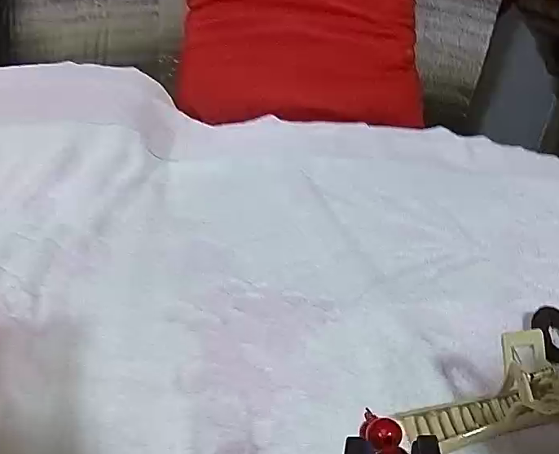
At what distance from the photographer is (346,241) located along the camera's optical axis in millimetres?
383

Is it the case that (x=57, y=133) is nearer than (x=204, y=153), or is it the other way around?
(x=57, y=133)

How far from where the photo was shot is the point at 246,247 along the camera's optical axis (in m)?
0.373

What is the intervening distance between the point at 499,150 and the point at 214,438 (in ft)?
1.914

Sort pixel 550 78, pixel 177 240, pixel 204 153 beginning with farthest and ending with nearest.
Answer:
pixel 550 78
pixel 204 153
pixel 177 240

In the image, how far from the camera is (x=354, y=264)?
1.161 ft

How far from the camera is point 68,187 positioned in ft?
1.473

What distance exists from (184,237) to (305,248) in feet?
0.310

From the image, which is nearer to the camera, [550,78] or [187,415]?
[187,415]

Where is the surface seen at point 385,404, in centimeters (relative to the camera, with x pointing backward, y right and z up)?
(-24.5, 5.4, -9.2)

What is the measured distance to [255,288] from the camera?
1.068ft

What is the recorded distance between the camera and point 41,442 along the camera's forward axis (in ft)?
0.711

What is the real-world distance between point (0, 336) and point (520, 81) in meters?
1.102

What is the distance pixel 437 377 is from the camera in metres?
0.261

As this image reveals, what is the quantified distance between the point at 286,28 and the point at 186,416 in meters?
0.666

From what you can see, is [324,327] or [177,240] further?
[177,240]

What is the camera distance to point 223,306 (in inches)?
12.07

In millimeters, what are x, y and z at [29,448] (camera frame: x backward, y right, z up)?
(-213, -132, -102)

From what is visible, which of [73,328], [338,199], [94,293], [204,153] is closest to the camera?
[73,328]

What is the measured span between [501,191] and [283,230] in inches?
10.61

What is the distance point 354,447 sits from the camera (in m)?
0.102

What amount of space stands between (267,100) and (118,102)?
0.823ft

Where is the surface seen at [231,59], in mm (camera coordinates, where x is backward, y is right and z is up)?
(-740, -81, 257)
